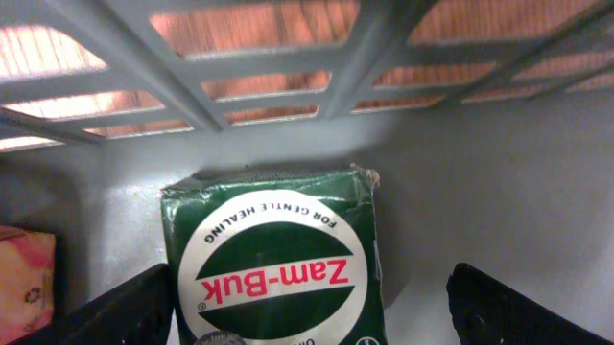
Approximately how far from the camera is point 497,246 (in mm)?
123

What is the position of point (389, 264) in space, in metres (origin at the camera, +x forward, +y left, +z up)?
(0.121, -0.031, -0.036)

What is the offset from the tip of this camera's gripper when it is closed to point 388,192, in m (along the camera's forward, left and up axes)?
(0.023, -0.031, 0.026)

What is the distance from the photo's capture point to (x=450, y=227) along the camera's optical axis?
0.121 metres

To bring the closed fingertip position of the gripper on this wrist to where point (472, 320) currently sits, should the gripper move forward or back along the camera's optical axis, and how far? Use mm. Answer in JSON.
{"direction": "back", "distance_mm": 17}

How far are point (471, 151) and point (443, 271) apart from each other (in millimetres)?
48

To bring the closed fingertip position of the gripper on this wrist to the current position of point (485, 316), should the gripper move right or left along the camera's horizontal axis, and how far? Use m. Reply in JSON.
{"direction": "right", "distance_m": 0.042}

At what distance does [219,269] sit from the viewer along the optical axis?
0.290ft

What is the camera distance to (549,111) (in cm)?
12.0

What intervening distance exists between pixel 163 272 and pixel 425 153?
99mm

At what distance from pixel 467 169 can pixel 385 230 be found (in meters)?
0.040

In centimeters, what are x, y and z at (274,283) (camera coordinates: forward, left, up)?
(9.0, 1.0, -3.2)

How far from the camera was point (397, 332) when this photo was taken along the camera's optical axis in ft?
0.402

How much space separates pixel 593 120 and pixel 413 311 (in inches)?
4.09

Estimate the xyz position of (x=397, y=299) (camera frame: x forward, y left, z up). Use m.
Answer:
(0.121, -0.035, -0.050)

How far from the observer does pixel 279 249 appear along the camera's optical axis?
0.294ft

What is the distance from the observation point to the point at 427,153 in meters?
0.118

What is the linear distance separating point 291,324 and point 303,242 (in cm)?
2.4

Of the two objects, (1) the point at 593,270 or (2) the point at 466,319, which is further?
(1) the point at 593,270

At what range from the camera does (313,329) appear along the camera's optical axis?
9.1 centimetres

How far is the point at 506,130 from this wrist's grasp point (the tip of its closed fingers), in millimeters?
95

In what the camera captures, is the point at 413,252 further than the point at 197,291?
Yes

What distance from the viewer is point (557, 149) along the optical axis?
0.122m

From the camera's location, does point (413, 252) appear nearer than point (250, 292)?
No
